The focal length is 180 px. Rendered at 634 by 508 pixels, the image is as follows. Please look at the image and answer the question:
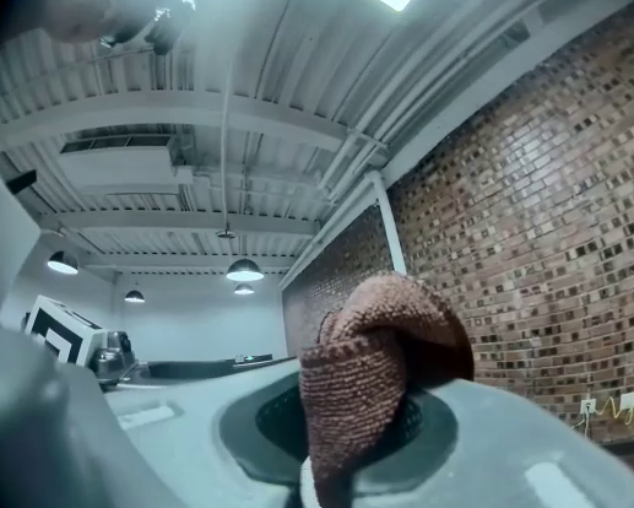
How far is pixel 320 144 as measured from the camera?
1.58m

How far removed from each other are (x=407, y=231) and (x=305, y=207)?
73.23 inches

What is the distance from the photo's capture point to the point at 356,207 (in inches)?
89.22

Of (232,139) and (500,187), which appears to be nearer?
(500,187)

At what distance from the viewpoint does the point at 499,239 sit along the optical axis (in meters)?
0.80

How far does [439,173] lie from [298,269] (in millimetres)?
3605

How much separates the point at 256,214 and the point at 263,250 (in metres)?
1.58

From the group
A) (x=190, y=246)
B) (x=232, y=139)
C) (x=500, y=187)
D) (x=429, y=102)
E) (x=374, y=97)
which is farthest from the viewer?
(x=190, y=246)

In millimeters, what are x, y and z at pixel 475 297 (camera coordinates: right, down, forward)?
(1013, 277, 922)

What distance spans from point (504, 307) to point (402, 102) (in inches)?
61.83

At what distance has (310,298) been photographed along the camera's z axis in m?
3.69

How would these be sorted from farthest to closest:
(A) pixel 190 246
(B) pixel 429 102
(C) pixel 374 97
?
(A) pixel 190 246 > (C) pixel 374 97 > (B) pixel 429 102

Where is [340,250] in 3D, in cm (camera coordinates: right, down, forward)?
(33.1, -4.5, 264.3)

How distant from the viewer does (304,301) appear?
4031 millimetres

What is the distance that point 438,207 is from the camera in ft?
4.02

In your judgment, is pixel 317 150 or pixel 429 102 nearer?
pixel 429 102

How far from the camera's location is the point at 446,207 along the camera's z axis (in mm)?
1155

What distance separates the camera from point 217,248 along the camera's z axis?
13.325 ft

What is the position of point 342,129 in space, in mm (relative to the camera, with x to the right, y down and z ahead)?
(220, -1227, 1636)

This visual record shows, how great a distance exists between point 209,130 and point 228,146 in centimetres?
27.0

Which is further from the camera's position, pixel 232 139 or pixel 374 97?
pixel 232 139

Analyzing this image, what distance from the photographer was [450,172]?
1.12 m

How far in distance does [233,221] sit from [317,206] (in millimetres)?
1343
